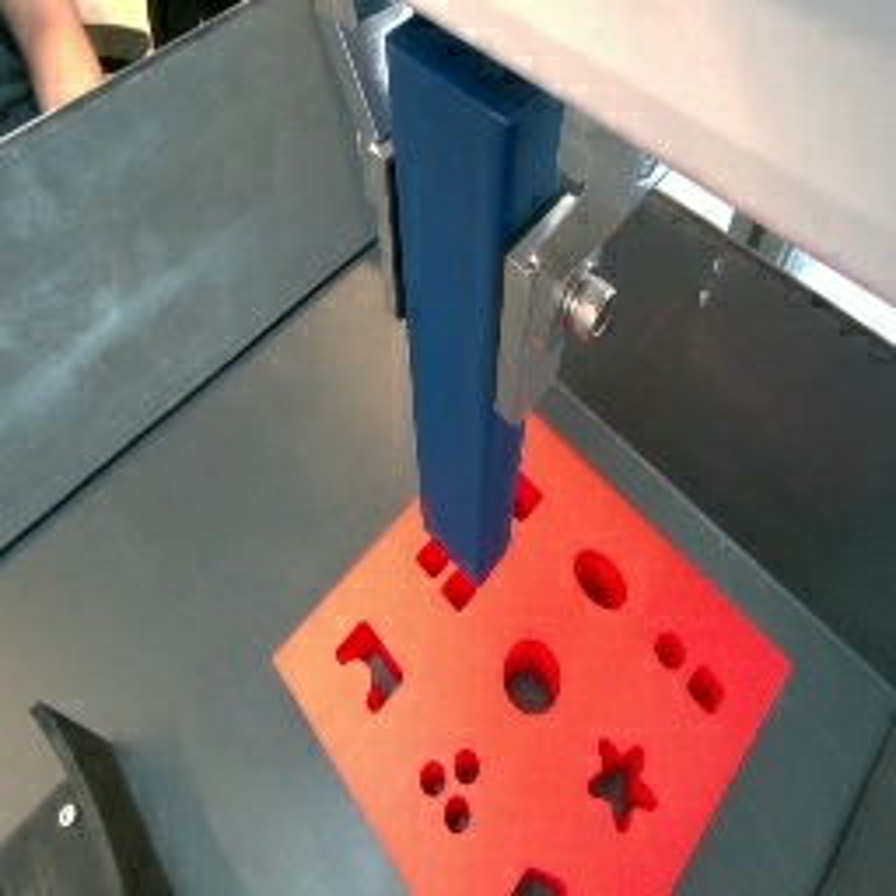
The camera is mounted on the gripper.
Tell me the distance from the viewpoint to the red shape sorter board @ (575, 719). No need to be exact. Roughly 32 centimeters.
